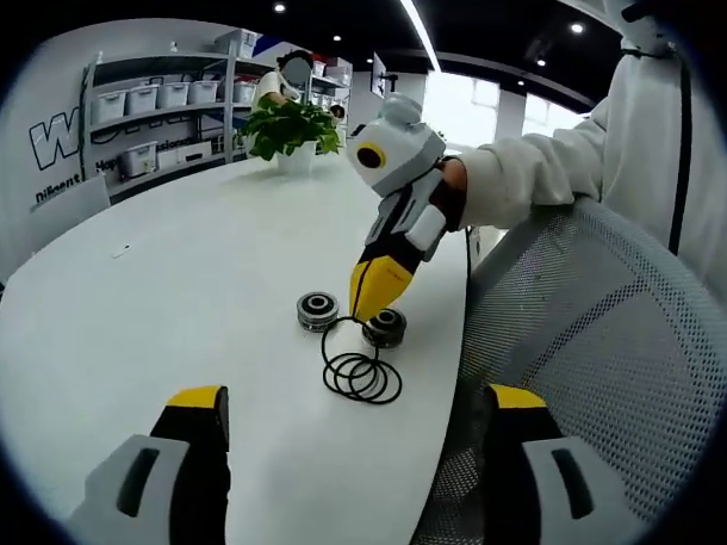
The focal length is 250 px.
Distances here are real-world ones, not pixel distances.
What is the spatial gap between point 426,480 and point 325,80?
4.49 metres

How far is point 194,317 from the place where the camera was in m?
0.23

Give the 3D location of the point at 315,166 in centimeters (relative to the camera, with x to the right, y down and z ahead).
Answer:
(-21.1, -46.4, 101.8)

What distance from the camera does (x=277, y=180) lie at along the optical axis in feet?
2.50

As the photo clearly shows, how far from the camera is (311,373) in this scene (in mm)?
197

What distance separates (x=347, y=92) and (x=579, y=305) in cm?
532.1

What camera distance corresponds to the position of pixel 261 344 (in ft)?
0.71

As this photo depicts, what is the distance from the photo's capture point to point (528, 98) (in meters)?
3.65

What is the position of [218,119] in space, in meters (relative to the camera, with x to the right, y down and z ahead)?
(-1.705, -1.802, 2.201)

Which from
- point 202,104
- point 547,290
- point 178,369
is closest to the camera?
point 178,369

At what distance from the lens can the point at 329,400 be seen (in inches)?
6.97

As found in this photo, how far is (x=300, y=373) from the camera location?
0.640ft

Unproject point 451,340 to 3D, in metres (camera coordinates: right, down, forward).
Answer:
(0.090, 0.070, 0.241)

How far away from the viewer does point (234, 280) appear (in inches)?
11.55

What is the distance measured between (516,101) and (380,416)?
20.724ft

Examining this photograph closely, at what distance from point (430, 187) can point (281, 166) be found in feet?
2.65

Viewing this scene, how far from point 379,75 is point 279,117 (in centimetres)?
158.0

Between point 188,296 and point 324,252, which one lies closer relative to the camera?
point 188,296

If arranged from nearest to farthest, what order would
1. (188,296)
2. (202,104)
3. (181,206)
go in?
(188,296) → (181,206) → (202,104)

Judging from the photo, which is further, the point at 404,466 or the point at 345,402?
the point at 345,402

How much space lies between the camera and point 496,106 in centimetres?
405.6

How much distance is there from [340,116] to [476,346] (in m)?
2.57

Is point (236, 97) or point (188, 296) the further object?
point (236, 97)
